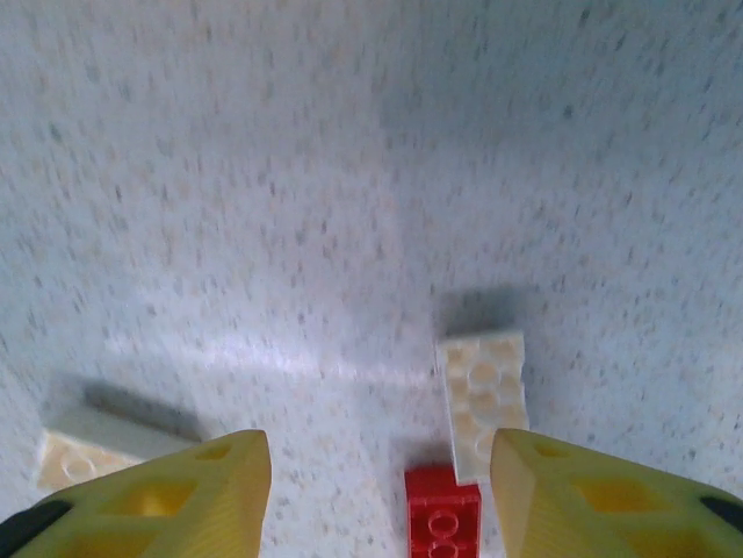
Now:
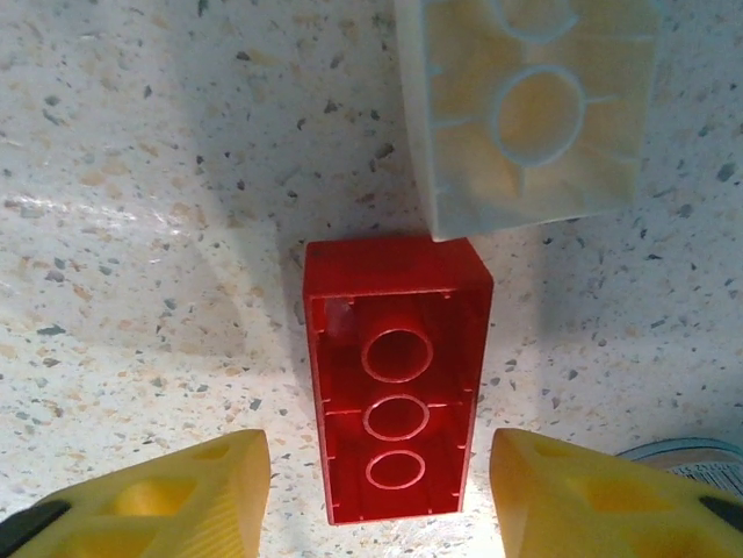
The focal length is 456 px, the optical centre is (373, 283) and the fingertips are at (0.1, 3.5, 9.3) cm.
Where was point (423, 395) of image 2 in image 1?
[455, 542]
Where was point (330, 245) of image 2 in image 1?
[414, 472]
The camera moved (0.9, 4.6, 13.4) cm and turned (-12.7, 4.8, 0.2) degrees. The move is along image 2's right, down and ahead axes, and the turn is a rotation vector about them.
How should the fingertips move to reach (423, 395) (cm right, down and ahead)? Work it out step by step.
In image 1: (455, 542)
Lens distortion: small, but the shift is too small to rely on once the turn is undone
Depth ≈ 9.0 cm
Right of the camera = (x − centre x) × depth / focal length = (423 − 373) × 9.0 / 456 = 1.0 cm
Down from the camera = (y − centre y) × depth / focal length = (395 − 283) × 9.0 / 456 = 2.2 cm
Offset = (right, down, depth) − fingertips = (1.0, 2.2, 9.0) − (0.1, 3.5, 9.3) = (0.9, -1.3, -0.3) cm
Would closing now pinch that exact spot? maybe
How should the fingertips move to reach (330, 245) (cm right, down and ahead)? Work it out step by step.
In image 1: (414, 472)
Lens distortion: small
Without the rotation = (414, 472) rotated by (12.7, -4.8, -0.2) degrees = (375, 361)
Disparity in y = 361 − 245 = 116 px
Pixels from centre = 361 − 283 = 78 px
Depth = (focal length × move down − pixels from centre × move ahead) / disparity = (456 × 4.6 − 78 × 13.4) / 116 = (2097.6 − 1045.2) / 116 = 1052.4 / 116 = 9.1 cm
Right of the camera = (x − centre x) × depth / focal length = (330 − 373) × 9.1 / 456 = -0.9 cm
Down from the camera = (y − centre y) × depth / focal length = (245 − 283) × 9.1 / 456 = -0.8 cm
Offset = (right, down, depth) − fingertips = (-0.9, -0.8, 9.1) − (0.1, 3.5, 9.3) = (-1.0, -4.3, -0.2) cm
Would closing now pinch that exact spot? no
